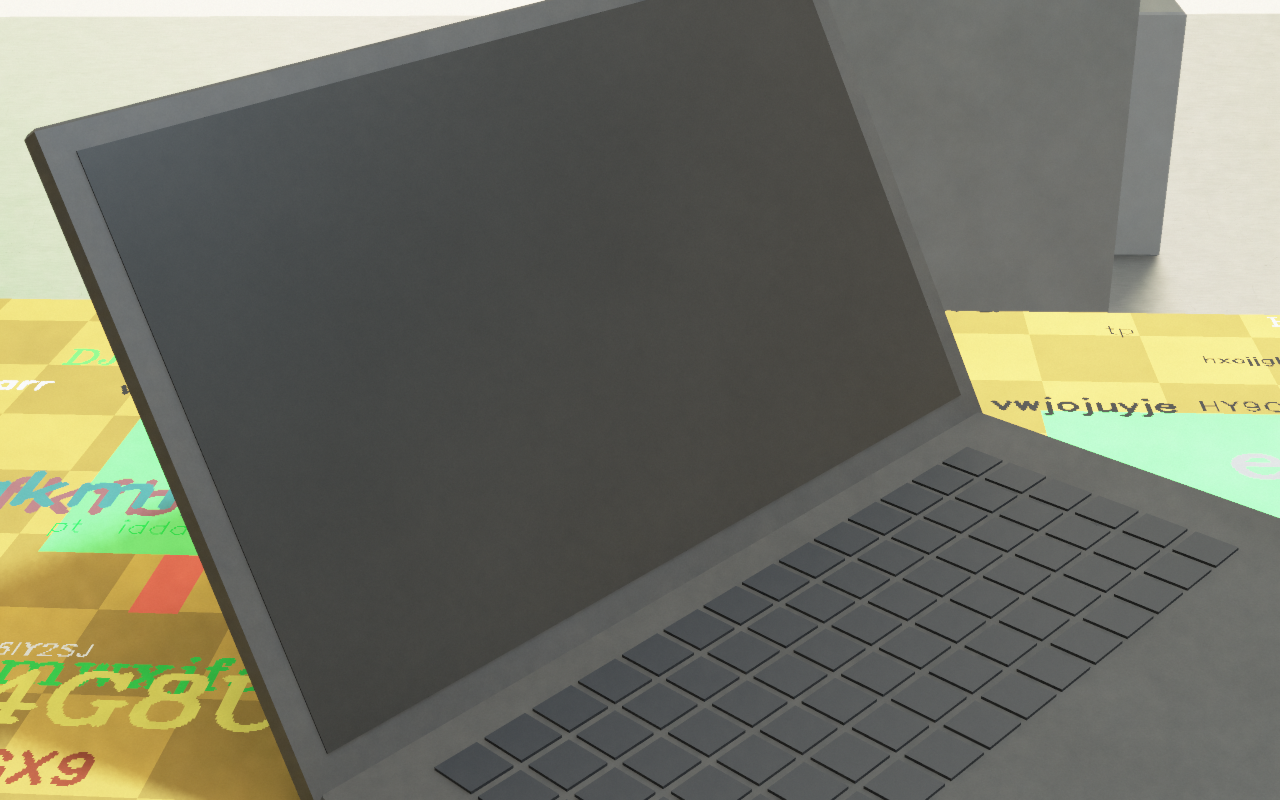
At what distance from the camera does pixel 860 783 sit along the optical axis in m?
0.49

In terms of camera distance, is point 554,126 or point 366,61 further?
point 554,126

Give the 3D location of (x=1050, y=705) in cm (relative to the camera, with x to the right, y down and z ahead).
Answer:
(12.2, 9.1, 51.6)

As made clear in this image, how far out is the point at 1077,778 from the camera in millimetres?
485

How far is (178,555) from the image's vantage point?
0.63 metres

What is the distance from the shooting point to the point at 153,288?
48.1 centimetres

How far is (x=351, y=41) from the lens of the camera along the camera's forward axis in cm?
473.6

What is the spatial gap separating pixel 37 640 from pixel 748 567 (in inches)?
9.46

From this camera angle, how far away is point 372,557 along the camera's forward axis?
50.9 centimetres

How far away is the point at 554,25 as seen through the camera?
58.8 centimetres

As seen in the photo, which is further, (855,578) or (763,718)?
(855,578)

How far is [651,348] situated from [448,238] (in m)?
0.09

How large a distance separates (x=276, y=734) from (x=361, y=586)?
0.05 meters

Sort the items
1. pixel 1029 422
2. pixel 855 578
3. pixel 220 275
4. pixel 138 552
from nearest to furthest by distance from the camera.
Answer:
1. pixel 220 275
2. pixel 855 578
3. pixel 138 552
4. pixel 1029 422

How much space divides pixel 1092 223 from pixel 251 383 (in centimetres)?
160.9

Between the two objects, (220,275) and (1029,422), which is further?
(1029,422)

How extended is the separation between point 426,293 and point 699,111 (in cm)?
14.2

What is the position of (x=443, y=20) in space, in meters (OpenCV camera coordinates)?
(-0.558, -1.077, 4.924)

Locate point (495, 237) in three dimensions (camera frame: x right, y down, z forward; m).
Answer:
(-0.046, -0.052, 0.557)

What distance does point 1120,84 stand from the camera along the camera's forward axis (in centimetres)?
189.3

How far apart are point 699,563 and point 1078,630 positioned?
126 millimetres

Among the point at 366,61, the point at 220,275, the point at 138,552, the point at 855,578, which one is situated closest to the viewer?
the point at 220,275

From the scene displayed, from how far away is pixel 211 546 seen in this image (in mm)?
479
